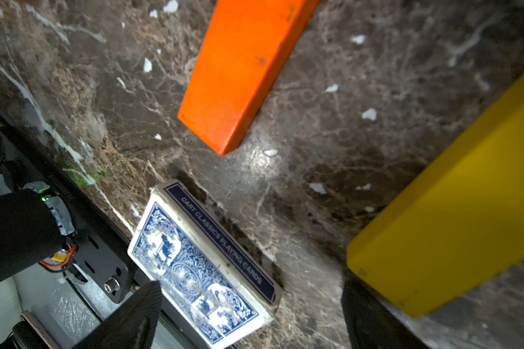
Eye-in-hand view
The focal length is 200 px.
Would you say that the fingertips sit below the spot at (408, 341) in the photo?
no
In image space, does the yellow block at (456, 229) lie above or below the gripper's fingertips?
above
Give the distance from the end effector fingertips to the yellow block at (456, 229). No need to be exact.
79 mm
